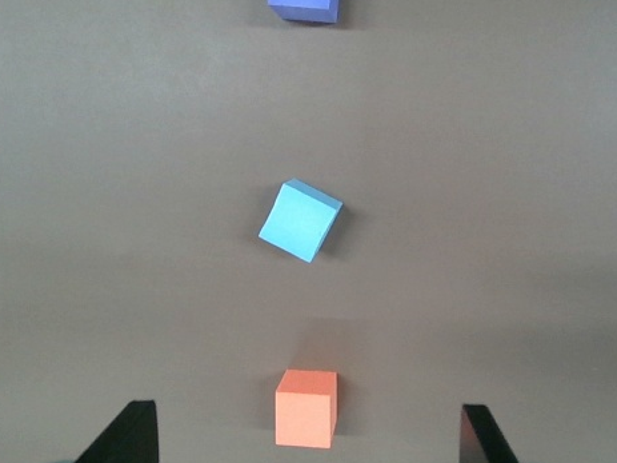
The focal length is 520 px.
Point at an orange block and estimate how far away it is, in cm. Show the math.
Location: (305, 399)
Edges: (305, 446), (307, 371)
Apparent size = √((307 - 305)² + (446 - 371)²) = 75 px
Actual size ≈ 8.1 cm
Depth = focal length × actual size / apparent size = 520 × 8.1 / 75 = 56.2 cm
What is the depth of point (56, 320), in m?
0.628
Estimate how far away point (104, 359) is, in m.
0.631
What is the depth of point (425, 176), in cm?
56.0
